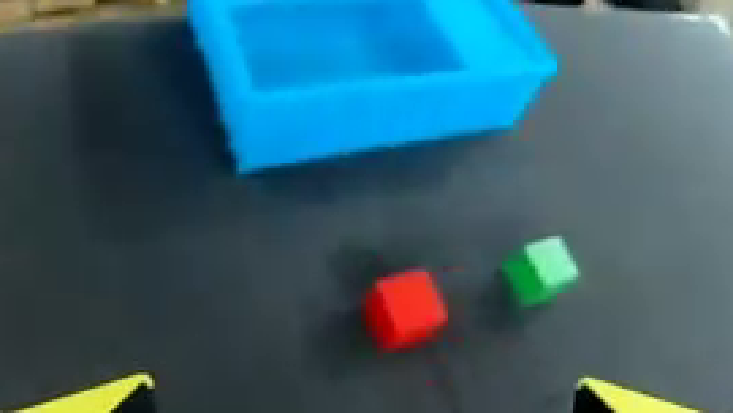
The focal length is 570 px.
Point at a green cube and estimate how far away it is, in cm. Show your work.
Location: (541, 270)
Edge pixels: (510, 286), (571, 256)
Apparent size = sqrt((571 - 510)^2 + (286 - 256)^2) = 68 px
Actual size ≈ 4.3 cm
Distance = focal length * actual size / apparent size = 570 * 4.3 / 68 = 36.0 cm
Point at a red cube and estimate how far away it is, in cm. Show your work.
Location: (403, 311)
Edge pixels: (368, 322), (441, 298)
Apparent size = sqrt((441 - 368)^2 + (322 - 298)^2) = 77 px
Actual size ≈ 4.0 cm
Distance = focal length * actual size / apparent size = 570 * 4.0 / 77 = 29.6 cm
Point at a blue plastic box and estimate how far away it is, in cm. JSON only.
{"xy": [348, 39], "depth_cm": 44.8}
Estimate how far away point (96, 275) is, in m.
0.283
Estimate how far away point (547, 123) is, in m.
0.460
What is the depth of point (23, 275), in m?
0.269
